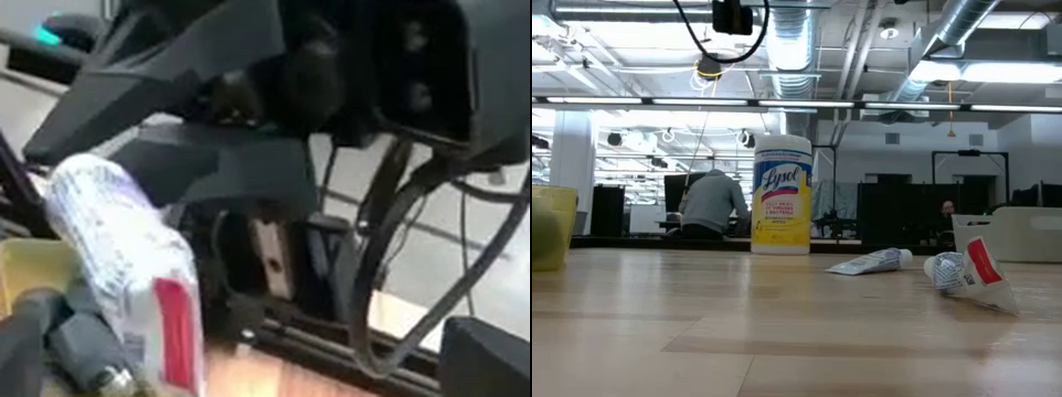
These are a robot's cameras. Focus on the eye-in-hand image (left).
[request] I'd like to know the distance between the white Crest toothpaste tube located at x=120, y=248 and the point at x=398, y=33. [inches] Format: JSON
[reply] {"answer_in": 4.9}
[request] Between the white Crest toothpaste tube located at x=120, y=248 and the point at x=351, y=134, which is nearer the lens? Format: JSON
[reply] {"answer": "white Crest toothpaste tube located at x=120, y=248"}
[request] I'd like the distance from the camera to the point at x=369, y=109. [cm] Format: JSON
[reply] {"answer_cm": 24.0}
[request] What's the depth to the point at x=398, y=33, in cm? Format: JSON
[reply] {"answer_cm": 22.5}
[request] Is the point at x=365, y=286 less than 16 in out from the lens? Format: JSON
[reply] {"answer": true}
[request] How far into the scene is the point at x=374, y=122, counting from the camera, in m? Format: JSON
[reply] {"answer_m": 0.242}
